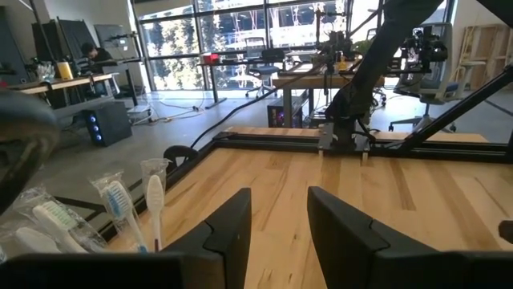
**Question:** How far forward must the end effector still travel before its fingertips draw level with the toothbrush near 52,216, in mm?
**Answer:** about 79 mm

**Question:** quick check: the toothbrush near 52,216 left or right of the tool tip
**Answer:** left

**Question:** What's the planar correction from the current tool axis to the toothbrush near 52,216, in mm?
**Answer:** left 177 mm and down 68 mm

